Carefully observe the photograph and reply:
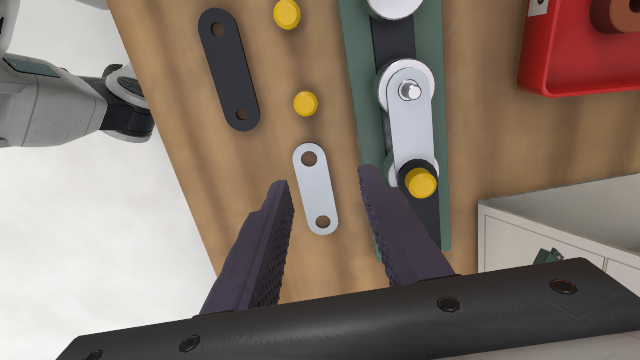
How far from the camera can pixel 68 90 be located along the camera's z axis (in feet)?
1.691

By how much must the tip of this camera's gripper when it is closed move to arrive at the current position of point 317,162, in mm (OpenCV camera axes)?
(-6, -21, 61)

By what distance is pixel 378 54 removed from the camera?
0.740 feet

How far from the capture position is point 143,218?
1.293m

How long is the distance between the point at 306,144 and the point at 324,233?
0.293 feet

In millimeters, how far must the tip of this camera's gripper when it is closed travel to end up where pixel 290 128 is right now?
79

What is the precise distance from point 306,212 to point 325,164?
0.050 metres

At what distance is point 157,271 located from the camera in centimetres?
139.7

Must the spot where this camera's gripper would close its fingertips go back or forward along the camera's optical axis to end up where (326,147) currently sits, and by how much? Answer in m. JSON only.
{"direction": "forward", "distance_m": 0.061}

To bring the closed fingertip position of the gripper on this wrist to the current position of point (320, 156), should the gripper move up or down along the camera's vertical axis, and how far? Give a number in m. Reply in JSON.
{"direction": "up", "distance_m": 0.026}

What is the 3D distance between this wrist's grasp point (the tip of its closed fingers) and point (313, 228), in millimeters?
96

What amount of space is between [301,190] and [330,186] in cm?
2.6

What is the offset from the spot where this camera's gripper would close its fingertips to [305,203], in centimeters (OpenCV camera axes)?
(-1.7, 1.5, 7.7)

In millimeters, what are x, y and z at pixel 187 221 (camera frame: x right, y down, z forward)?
(-553, 173, 1301)

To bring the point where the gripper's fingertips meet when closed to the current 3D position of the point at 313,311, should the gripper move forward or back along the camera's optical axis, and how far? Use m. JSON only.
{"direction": "back", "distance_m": 0.135}

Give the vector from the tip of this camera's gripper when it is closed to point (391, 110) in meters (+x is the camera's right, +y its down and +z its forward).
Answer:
(0.046, -0.054, 0.005)

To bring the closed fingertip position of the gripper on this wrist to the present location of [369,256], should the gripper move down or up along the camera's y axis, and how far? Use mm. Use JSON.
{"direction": "down", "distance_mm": 71}

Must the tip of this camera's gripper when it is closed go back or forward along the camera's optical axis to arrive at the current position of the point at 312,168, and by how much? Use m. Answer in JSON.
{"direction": "forward", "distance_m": 0.064}

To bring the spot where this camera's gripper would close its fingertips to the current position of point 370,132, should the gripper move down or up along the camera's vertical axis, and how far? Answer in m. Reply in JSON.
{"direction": "up", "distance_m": 0.044}

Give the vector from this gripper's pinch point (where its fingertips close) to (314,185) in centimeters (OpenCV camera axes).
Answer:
(-0.8, -0.1, 7.0)
